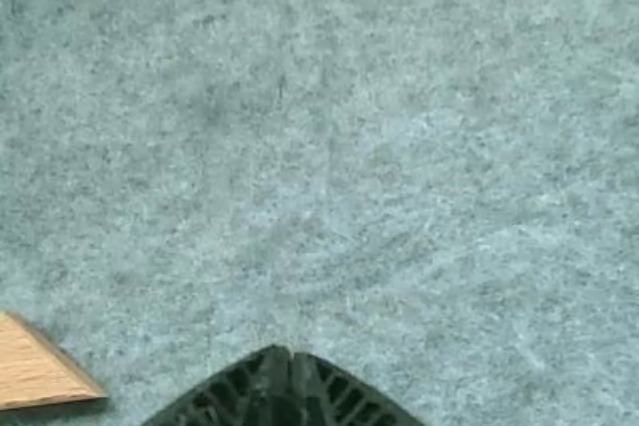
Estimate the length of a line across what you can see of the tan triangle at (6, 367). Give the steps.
Real size ≈ 2.4 cm
Edges: (0, 313), (12, 406)
Size in pixels = √((12 − 0)² + (406 − 313)²) = 94 px
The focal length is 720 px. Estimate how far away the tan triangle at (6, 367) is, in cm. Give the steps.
Depth = focal length × real size ÷ size in pixels = 720 × 2.4 ÷ 94 = 18.4 cm
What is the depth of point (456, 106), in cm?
19.1
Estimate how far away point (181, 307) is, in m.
0.19
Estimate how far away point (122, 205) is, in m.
0.20
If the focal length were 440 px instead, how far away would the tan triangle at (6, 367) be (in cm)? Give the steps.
Depth = focal length × real size ÷ size in pixels = 440 × 2.4 ÷ 94 = 11.2 cm
